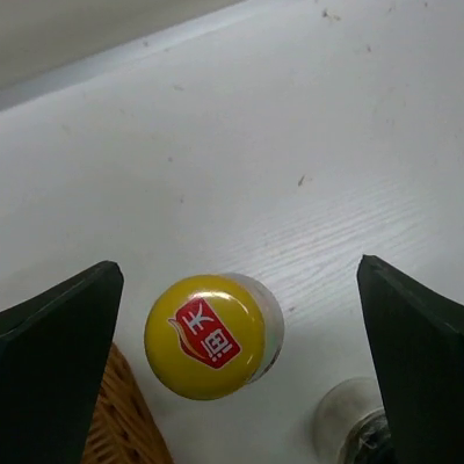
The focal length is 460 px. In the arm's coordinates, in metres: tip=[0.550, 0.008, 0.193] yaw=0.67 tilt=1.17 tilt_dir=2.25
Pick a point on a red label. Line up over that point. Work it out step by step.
Red label: pixel (207, 340)
Where the gripper would land: (254, 310)
Error right in the picture: about -0.006 m
Error up in the picture: about -0.023 m
Picture right, in the arm's axes = (cos(yaw), sin(yaw)) = (cos(0.67), sin(0.67)) = (0.784, 0.621)
Picture up, in the arm's axes = (-sin(yaw), cos(yaw)) = (-0.621, 0.784)
Move = error right * picture right + error up * picture up = -0.006 * (0.784, 0.621) + (-0.023) * (-0.621, 0.784) = (0.010, -0.022) m
New position = tip + move = (0.550, 0.008) + (0.010, -0.022) = (0.560, -0.014) m
Distance to move = sqrt(0.010^2 + (-0.022)^2) = 0.024 m
Lined up before the move (within 0.02 m)? 0.024 >= 0.02, so no
